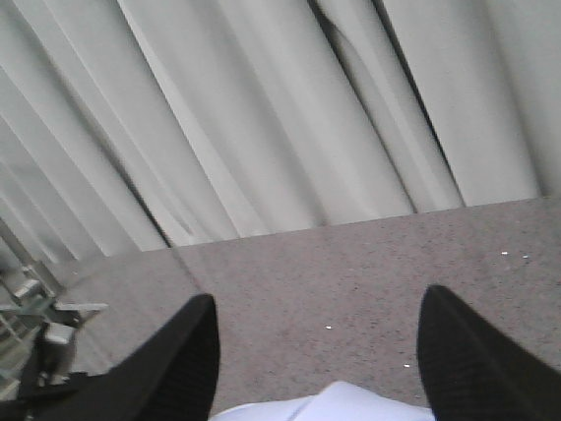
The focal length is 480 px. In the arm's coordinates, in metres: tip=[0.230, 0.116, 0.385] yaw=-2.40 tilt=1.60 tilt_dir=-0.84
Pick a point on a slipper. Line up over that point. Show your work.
Slipper: pixel (325, 416)
Spot straight below the gripper: below the image
Gap right in the image ~ -0.076 m
Gap up in the image ~ 0.157 m
Image right, in the arm's axes = (cos(yaw), sin(yaw)) = (cos(-2.40), sin(-2.40)) = (-0.737, -0.675)
Image up, in the arm's axes = (-sin(yaw), cos(yaw)) = (0.675, -0.737)
Move = gap right * image right + gap up * image up = -0.076 * (-0.737, -0.675) + 0.157 * (0.675, -0.737) = (0.162, -0.064) m
Goal = tip + move = (0.230, 0.116) + (0.162, -0.064) = (0.392, 0.052) m
Length of the move = sqrt(0.162**2 + (-0.064)**2) = 0.174 m
Lined up before the move (within 0.02 m)? 0.174 >= 0.02, so no
